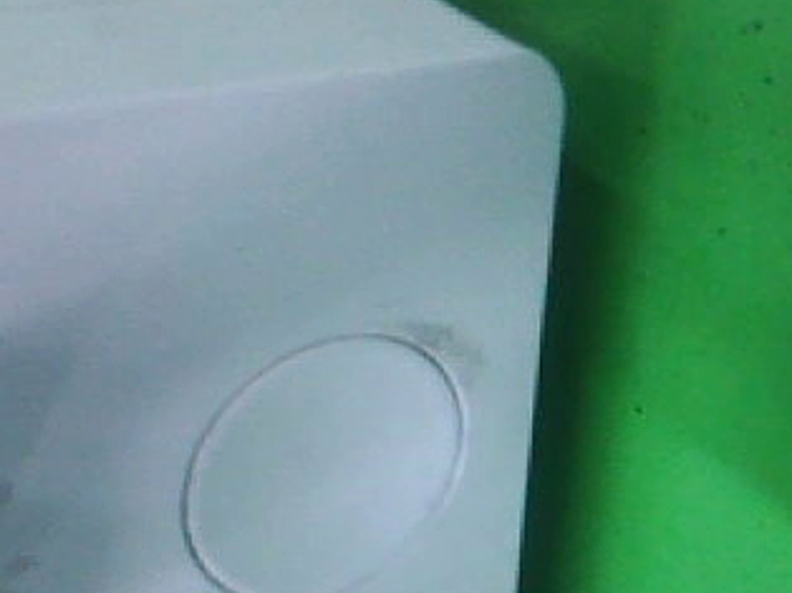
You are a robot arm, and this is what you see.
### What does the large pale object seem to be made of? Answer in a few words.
Smooth, hard plastic

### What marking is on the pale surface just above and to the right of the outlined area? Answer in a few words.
A faint grey smudge

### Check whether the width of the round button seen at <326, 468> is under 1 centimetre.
No.

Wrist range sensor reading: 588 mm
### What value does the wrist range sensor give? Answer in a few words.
588 mm

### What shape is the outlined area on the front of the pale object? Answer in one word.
Round

